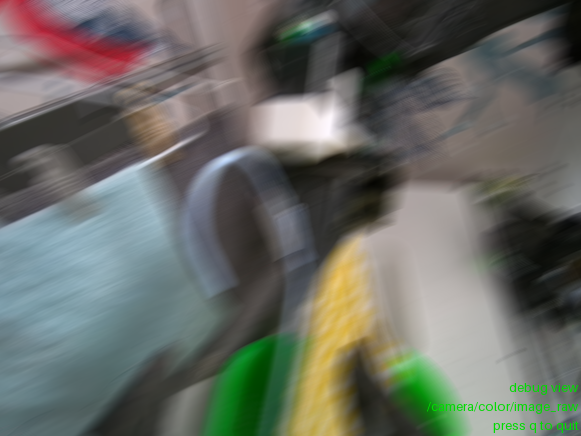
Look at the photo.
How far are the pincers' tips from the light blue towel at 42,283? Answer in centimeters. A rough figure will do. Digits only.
22

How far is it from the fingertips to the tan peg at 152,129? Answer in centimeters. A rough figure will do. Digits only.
21

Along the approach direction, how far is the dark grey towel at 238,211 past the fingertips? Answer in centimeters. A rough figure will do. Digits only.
23

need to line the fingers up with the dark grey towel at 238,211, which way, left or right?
left

